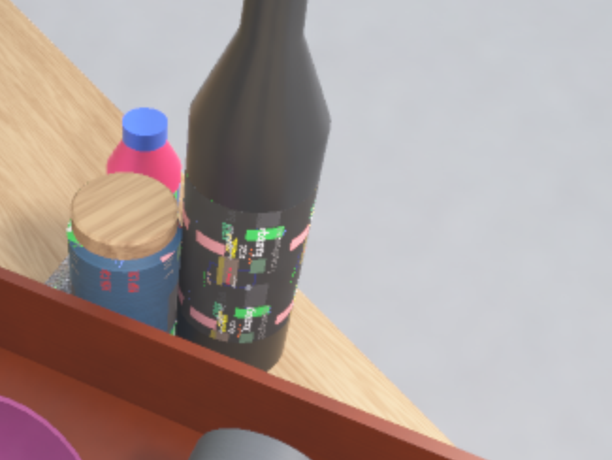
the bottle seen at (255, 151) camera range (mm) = 463
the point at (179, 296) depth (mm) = 569
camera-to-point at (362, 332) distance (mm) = 1658
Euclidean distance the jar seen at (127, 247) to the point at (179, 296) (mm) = 84
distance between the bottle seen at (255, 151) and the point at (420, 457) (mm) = 184
